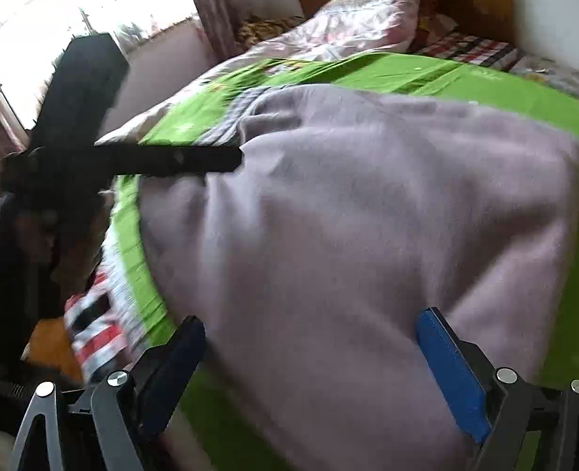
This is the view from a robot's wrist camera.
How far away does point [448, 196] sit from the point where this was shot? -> 5.0 inches
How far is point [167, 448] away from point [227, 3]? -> 100.2 inches
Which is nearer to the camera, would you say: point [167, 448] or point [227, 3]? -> Point [167, 448]
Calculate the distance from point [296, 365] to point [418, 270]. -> 2.7 inches
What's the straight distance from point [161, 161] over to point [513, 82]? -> 18.1 inches
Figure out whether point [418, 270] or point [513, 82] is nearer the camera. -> Point [418, 270]
